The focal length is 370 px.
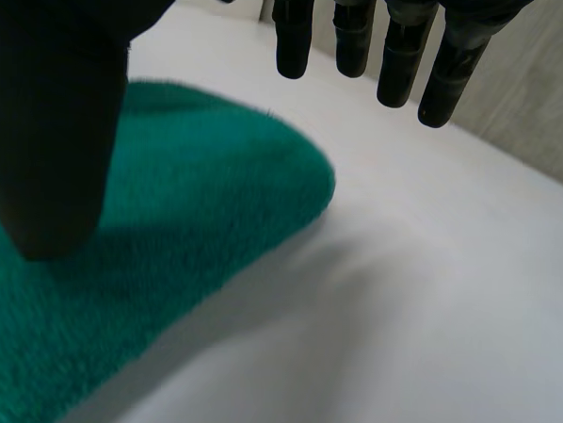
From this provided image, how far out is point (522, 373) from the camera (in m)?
0.213

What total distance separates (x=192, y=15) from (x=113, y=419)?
2.508 ft

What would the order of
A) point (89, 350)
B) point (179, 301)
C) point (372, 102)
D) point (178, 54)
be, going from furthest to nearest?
point (372, 102), point (178, 54), point (179, 301), point (89, 350)

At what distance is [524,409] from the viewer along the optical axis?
0.633 feet

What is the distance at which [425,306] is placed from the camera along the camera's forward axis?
0.235 m

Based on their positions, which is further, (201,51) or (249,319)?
(201,51)

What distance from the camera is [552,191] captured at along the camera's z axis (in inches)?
20.14

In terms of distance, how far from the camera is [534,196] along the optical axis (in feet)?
1.548

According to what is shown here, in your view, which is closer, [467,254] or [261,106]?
[467,254]

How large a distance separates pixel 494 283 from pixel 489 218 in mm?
115

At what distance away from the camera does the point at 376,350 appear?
195mm

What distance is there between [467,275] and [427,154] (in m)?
0.239

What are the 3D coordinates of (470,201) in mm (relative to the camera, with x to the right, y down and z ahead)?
(200, -11, 394)

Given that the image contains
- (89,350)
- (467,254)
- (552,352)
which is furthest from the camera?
(467,254)

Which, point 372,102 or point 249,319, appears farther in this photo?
point 372,102

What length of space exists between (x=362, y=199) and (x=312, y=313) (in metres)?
0.148

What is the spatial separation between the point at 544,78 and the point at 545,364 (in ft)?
1.499

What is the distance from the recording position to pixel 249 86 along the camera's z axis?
0.483 metres

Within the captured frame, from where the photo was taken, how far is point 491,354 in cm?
21.8

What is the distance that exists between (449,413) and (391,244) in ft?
0.409

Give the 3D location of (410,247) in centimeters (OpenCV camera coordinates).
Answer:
(9.9, 2.8, 28.6)

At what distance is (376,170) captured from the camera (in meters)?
0.383

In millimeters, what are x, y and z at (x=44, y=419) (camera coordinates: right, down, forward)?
(-82, 72, 127)
